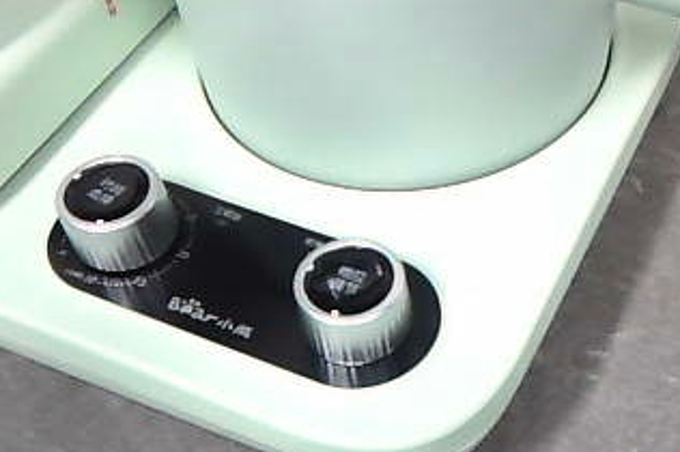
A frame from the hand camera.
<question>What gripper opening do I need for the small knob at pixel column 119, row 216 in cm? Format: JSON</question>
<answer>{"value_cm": 3.2}</answer>
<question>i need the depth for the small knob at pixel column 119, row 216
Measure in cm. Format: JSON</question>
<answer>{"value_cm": 29.8}</answer>
